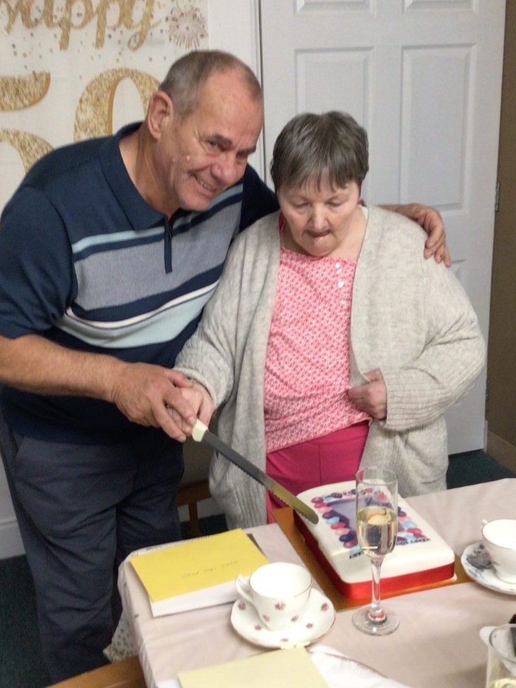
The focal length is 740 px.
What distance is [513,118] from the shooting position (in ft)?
9.37

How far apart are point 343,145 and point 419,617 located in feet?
2.87

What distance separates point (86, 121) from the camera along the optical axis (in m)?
2.34

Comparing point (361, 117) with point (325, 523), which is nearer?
point (325, 523)

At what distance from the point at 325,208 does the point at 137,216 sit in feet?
1.23

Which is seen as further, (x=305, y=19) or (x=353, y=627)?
(x=305, y=19)

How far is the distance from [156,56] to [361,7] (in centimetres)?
80

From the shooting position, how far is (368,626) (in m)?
1.03

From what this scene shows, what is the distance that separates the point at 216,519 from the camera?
2.86 metres

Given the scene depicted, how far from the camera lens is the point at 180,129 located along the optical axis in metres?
1.37

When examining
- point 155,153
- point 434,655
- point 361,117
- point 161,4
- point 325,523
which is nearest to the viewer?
point 434,655

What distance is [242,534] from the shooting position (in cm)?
124

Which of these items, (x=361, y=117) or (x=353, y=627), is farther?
(x=361, y=117)

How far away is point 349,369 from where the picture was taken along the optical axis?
1.56 meters

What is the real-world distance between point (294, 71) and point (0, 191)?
110 centimetres

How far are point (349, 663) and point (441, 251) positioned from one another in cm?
95

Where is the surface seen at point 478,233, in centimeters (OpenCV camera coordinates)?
(90, -45, 303)

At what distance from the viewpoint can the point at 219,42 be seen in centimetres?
239

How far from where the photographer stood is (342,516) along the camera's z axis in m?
1.23

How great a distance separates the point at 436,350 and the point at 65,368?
2.49ft

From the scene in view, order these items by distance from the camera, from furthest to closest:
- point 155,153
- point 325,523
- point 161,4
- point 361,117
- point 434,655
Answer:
point 361,117
point 161,4
point 155,153
point 325,523
point 434,655

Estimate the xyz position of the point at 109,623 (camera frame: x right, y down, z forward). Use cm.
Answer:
(-35, 66, 176)

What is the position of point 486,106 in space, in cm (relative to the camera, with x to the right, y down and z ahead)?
(89, -93, 290)
